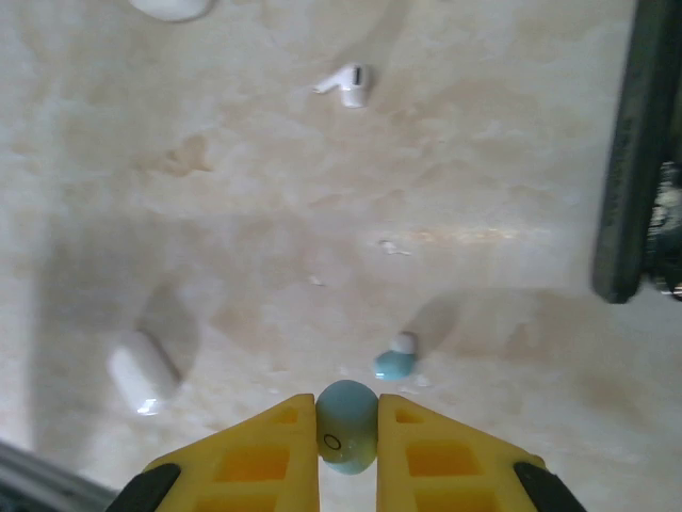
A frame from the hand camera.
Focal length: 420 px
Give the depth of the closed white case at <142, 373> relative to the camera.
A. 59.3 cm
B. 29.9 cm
B. 29.9 cm
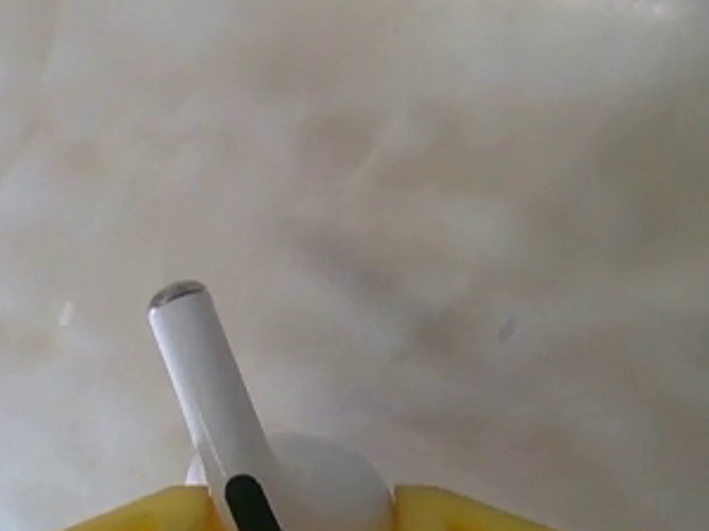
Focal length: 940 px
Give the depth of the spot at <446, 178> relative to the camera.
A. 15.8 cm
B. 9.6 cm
B. 9.6 cm
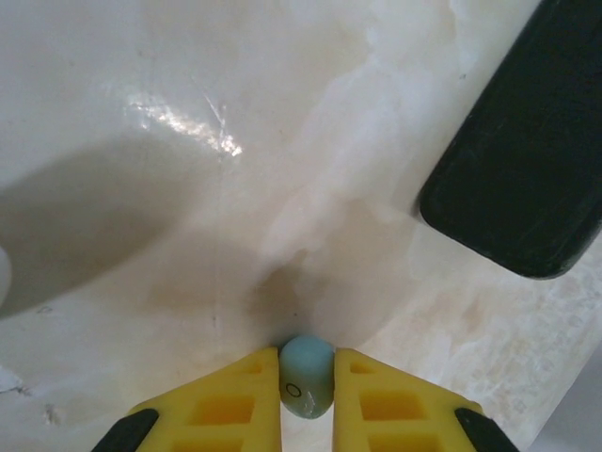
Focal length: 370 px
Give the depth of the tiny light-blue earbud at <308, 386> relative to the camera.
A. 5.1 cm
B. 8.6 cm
B. 8.6 cm
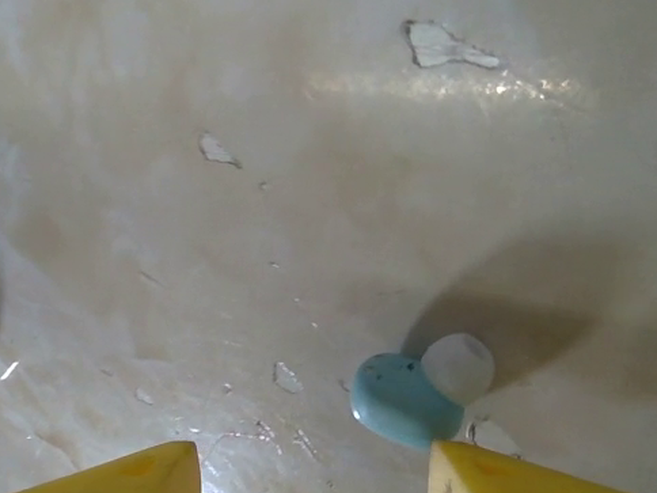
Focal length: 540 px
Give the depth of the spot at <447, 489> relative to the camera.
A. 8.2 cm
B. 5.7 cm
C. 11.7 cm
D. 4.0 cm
A. 8.2 cm
